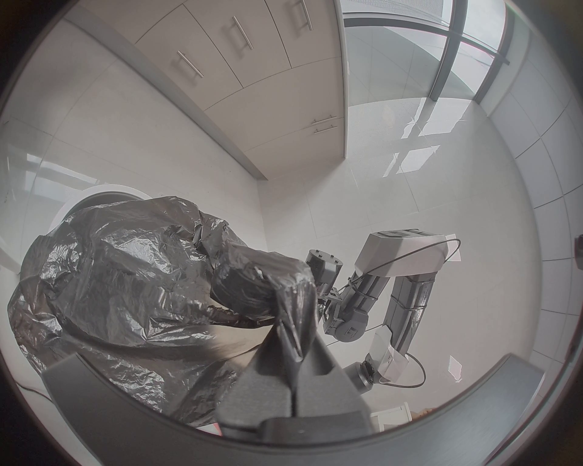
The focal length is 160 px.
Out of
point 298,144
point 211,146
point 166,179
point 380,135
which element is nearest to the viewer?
point 166,179

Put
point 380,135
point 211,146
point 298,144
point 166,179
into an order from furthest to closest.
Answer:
1. point 380,135
2. point 298,144
3. point 211,146
4. point 166,179

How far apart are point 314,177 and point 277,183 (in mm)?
317

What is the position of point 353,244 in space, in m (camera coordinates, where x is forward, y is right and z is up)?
(1.063, 0.439, -0.075)

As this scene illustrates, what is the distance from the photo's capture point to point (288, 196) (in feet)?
4.103

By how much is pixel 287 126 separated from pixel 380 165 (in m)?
0.780

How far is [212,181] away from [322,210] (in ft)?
2.529

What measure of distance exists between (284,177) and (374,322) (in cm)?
131.6

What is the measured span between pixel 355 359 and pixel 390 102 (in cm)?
228.5

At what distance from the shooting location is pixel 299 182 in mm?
1237

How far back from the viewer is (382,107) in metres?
1.117

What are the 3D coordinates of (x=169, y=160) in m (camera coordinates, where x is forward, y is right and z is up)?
(0.491, -0.476, 0.292)

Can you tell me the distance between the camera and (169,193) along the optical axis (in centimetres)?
48.2

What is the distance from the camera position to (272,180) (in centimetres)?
131.4

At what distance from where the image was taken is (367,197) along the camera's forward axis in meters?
1.074

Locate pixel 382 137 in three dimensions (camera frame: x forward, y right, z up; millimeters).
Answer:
(1089, 779, 819)

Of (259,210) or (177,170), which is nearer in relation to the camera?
(177,170)

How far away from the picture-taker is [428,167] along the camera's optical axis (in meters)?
0.951

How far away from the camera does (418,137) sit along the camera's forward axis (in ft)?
3.263

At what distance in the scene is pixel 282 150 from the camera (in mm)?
985

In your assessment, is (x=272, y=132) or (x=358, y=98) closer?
(x=272, y=132)

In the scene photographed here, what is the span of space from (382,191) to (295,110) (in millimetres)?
810

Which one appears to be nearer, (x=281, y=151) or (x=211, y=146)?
(x=211, y=146)
